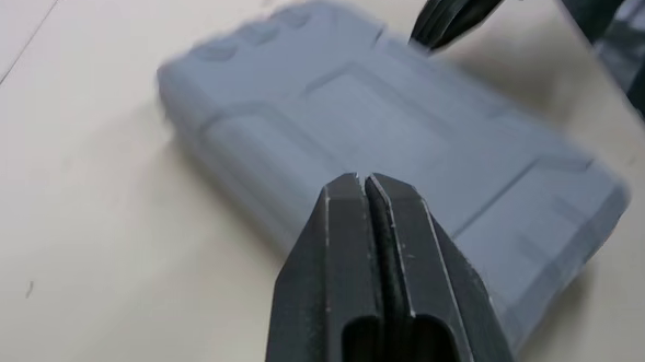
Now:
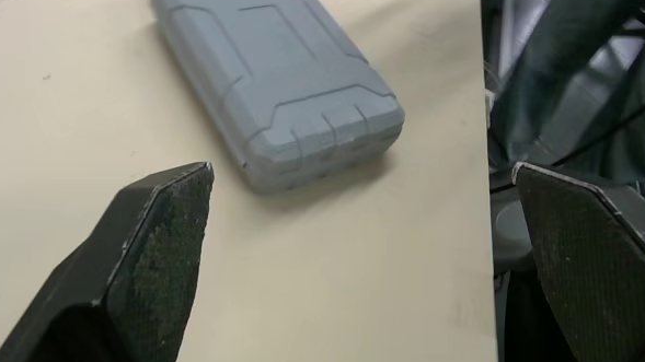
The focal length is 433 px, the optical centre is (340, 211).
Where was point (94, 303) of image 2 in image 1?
on the gripper
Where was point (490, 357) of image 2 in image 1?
out of view
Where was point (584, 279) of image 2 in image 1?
on the gripper
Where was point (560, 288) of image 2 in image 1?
on the gripper
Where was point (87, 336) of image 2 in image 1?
on the gripper
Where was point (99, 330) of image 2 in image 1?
on the gripper
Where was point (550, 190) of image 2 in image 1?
on the gripper
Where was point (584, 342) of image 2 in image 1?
on the gripper
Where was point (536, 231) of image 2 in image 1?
on the gripper
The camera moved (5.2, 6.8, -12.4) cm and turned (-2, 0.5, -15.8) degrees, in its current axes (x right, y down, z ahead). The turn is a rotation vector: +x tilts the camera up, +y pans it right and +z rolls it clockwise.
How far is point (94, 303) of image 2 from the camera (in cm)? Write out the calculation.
In image 1: it moves with the camera, so can't triangulate
Estimated depth: about 5.5 cm
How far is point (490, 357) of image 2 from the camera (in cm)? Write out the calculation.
In image 1: out of view, so can't triangulate
Estimated depth: about 27.3 cm
